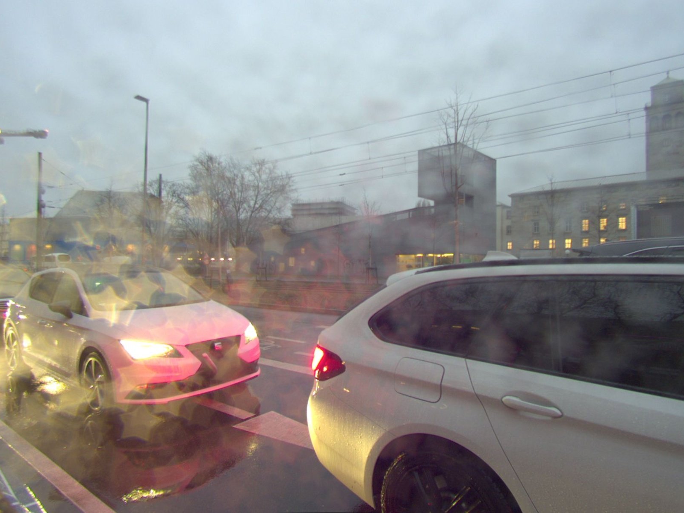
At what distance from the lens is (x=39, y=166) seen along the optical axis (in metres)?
33.3

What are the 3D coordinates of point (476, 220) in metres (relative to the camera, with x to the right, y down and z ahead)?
(14.35, -3.73, 45.62)

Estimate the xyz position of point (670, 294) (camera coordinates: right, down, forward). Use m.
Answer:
(1.24, 0.14, 1.64)

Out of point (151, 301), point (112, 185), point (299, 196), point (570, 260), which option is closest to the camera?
point (570, 260)

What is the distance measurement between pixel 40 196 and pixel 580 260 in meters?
40.1

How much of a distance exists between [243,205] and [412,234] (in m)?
37.4

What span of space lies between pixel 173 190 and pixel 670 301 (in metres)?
79.0

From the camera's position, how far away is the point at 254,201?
72.8 meters

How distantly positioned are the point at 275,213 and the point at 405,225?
36587 mm

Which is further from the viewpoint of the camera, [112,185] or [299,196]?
[299,196]

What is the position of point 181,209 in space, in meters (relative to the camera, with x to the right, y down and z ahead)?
(-25.08, -7.20, 66.47)

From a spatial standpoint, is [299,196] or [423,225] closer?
[423,225]

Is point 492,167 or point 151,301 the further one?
point 492,167

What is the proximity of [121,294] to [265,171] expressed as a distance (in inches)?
2971

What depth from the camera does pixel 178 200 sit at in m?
73.5

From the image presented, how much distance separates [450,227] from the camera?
141 feet

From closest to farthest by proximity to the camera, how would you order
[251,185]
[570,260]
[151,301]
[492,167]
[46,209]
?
1. [570,260]
2. [151,301]
3. [46,209]
4. [492,167]
5. [251,185]

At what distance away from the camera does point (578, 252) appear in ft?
6.53

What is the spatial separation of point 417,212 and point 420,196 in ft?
5.54

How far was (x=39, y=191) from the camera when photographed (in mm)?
33196

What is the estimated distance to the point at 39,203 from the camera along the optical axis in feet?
109

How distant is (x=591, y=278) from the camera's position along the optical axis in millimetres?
1801

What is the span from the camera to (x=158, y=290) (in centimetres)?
625
